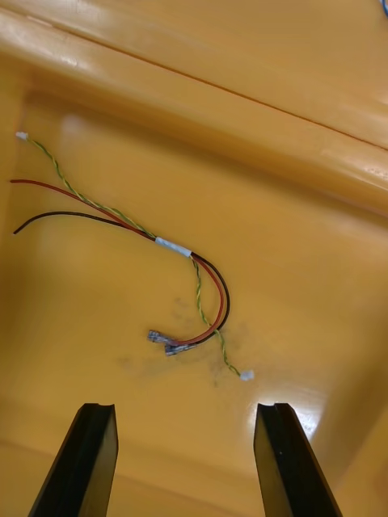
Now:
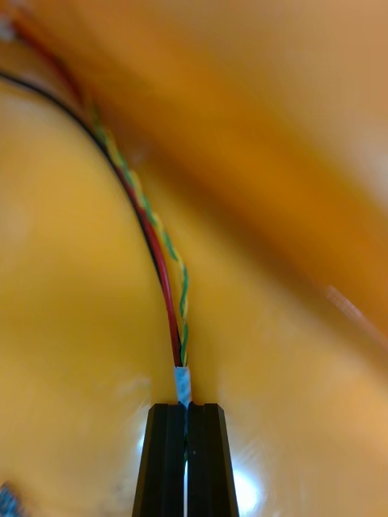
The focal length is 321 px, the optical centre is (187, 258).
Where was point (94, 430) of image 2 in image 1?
[157, 271]
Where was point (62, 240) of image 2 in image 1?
[112, 181]
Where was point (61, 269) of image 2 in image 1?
[116, 195]
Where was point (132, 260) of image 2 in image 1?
[143, 179]
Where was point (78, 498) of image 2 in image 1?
[162, 312]
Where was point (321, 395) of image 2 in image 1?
[260, 216]
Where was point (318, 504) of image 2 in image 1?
[288, 280]
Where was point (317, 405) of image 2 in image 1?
[261, 222]
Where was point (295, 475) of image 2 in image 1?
[268, 266]
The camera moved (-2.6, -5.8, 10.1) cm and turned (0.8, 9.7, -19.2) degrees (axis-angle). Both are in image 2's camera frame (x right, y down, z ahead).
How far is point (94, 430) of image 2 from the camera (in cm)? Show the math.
Same point in image 1: (157, 271)
Lens distortion: small
Without the rotation = (157, 271) rotated by (-0.8, -9.7, 19.2) degrees = (98, 256)
Parallax in y = 256 - 430 = -174 px
Pixels from centre = 256 - 258 = -2 px
Depth = (focal length × move down - pixels from centre × move ahead) / parallax = (321 × (-5.8) - (-2) × 10.1) / (-174) = (-1861.8 - (-20.2)) / (-174) = -1841.6 / (-174) = 10.6 cm
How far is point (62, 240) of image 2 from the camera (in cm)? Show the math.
Same point in image 1: (112, 181)
Lens distortion: small
Without the rotation = (112, 181) rotated by (-0.8, -9.7, 19.2) degrees = (84, 152)
Parallax in y = 152 - 240 = -88 px
Pixels from centre = 152 - 258 = -106 px
Depth = (focal length × move down - pixels from centre × move ahead) / parallax = (321 × (-5.8) - (-106) × 10.1) / (-88) = (-1861.8 - (-1070.6)) / (-88) = -791.2 / (-88) = 9.0 cm
